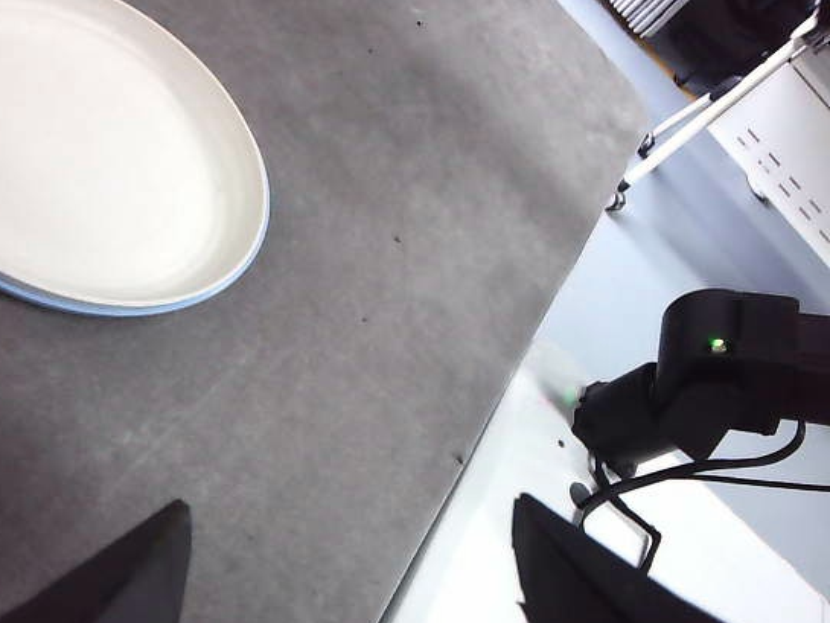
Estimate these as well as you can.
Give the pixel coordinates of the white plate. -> <47, 145>
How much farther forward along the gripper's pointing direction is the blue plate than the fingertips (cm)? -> About 27.7 centimetres.
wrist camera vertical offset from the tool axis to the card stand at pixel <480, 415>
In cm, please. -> I don't see a card stand.
